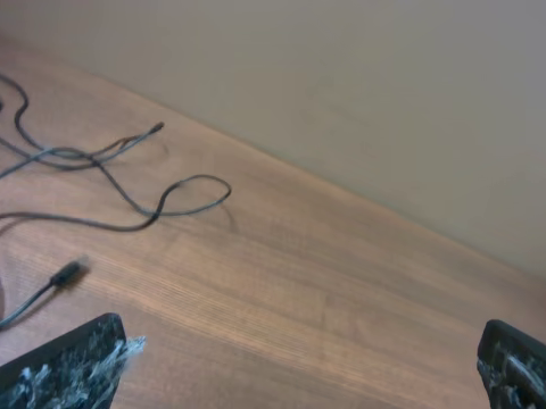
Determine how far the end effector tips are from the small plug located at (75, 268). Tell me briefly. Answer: Measured at the fingertips, my distance to the small plug located at (75, 268) is 25.8cm.
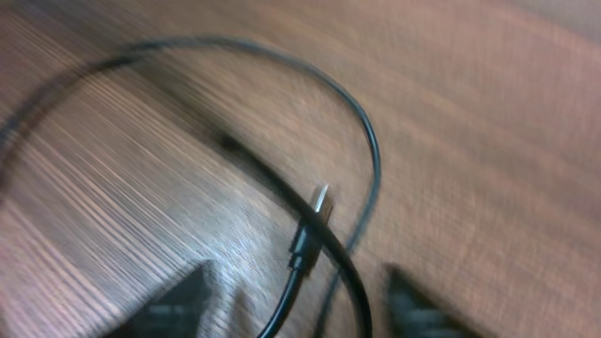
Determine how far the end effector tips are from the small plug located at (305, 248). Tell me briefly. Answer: Measured at the fingertips, my distance to the small plug located at (305, 248) is 3.3cm.
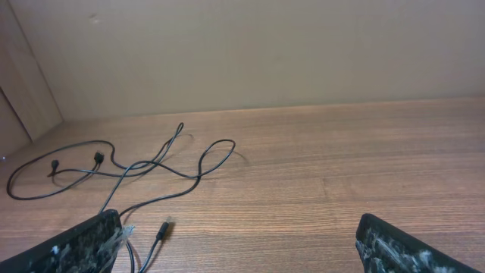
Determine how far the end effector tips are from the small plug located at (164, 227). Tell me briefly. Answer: Measured at the fingertips, my distance to the small plug located at (164, 227) is 25.3cm.
